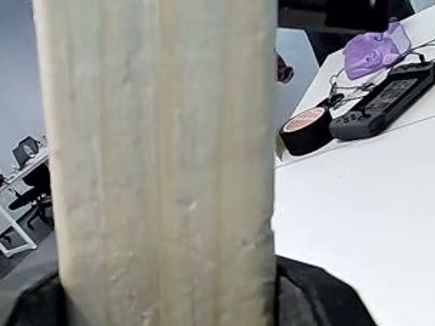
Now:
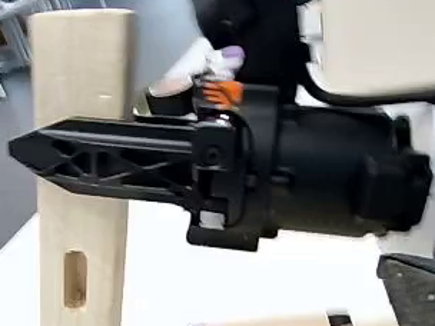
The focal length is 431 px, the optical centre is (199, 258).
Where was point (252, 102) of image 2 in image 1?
moved
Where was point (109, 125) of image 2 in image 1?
moved
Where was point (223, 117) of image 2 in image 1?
moved
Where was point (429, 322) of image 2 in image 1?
on the gripper
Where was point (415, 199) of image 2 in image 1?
moved
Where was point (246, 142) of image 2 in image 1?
moved
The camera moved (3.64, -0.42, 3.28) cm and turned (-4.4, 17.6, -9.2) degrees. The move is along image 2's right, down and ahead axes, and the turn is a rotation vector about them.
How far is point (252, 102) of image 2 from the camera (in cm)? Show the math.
Same point in image 1: it moved, so can't triangulate
Depth ≈ 16.6 cm
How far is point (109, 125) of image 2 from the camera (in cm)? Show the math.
Same point in image 1: it moved, so can't triangulate
Depth ≈ 17.0 cm
